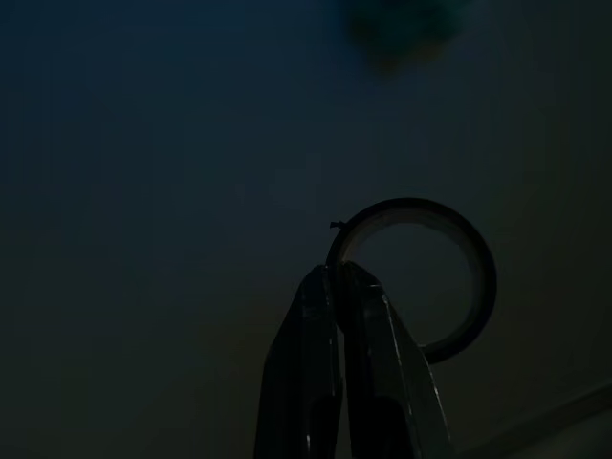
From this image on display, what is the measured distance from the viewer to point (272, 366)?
77mm

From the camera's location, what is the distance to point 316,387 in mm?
69

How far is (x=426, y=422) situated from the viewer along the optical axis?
64 millimetres

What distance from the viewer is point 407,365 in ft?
0.237

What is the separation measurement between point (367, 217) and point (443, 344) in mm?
41

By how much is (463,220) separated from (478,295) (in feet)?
0.069

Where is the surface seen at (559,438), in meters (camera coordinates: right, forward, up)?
(0.538, 0.834, -0.443)

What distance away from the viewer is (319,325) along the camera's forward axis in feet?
0.260

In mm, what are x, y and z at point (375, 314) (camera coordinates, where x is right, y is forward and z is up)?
(14, 81, -17)

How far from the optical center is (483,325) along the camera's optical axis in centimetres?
10.5

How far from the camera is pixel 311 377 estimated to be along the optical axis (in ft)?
0.231

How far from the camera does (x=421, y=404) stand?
2.62 inches

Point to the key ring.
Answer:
[413, 277]
